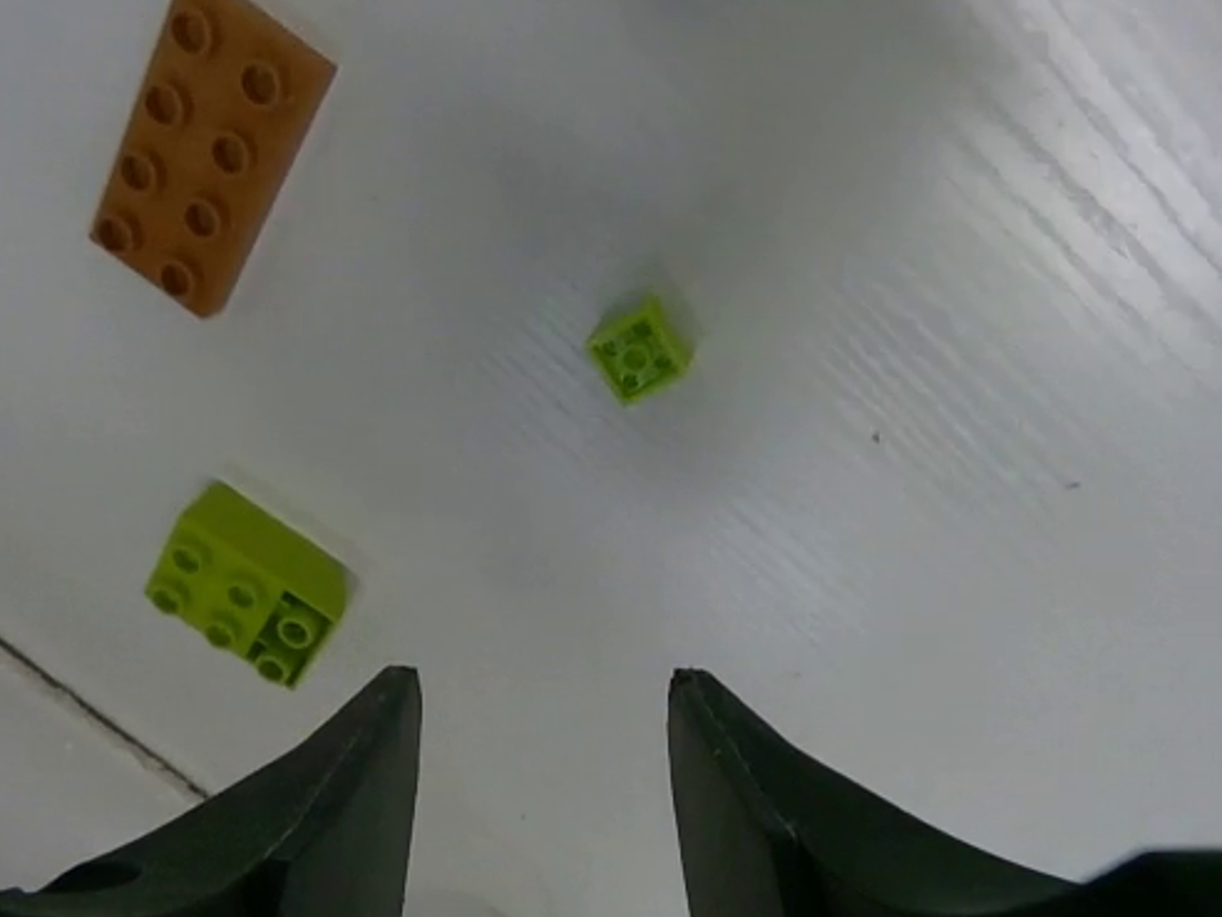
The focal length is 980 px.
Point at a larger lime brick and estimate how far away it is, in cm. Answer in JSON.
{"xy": [247, 585], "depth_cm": 24.1}
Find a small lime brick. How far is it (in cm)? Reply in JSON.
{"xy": [639, 349], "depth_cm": 19.7}
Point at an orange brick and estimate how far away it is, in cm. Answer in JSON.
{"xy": [212, 140], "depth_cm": 19.5}
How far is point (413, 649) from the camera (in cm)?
26.7
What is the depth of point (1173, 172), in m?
0.17
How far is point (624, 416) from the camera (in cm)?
21.7
